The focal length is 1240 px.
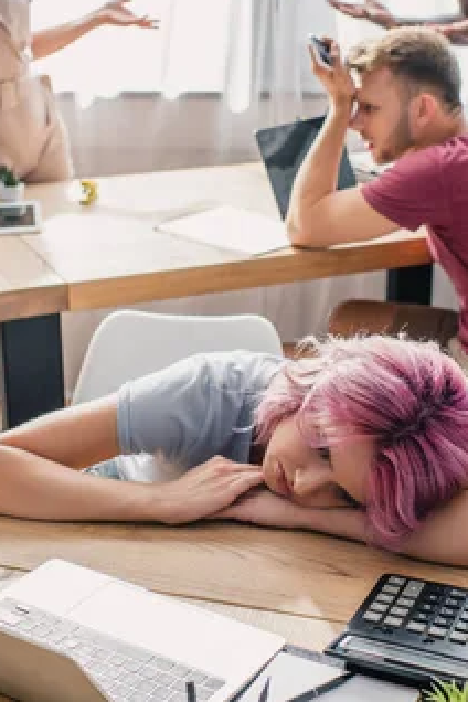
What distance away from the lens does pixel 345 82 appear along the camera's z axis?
2.40 m

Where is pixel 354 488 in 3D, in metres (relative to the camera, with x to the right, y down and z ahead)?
(0.13, 0.15, 1.39)

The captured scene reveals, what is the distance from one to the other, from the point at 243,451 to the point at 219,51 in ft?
6.91

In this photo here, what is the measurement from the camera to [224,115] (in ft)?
11.5

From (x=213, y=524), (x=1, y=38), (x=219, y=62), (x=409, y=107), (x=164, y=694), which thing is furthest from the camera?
(x=219, y=62)

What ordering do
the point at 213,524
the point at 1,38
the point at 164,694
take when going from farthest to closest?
the point at 1,38 > the point at 213,524 > the point at 164,694

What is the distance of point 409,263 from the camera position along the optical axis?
254 centimetres

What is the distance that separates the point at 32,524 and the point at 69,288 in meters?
0.81

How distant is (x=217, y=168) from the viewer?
10.0 ft

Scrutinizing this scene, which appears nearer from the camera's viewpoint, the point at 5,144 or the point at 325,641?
the point at 325,641

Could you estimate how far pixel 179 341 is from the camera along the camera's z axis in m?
2.04

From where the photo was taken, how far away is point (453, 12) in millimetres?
3368

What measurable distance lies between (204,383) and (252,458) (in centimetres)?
12

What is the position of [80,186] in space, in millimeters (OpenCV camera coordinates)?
(-349, -375, 2820)

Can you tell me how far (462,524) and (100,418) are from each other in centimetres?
51

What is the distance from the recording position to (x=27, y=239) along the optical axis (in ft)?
8.12

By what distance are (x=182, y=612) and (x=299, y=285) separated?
249 centimetres

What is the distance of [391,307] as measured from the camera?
2.73 m

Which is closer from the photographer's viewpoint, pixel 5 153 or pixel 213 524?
pixel 213 524

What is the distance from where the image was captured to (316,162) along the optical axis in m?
2.40

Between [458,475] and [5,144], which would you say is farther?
[5,144]

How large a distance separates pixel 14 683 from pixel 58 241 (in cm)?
144

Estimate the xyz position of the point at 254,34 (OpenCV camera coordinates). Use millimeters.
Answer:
(59, -891, 3453)
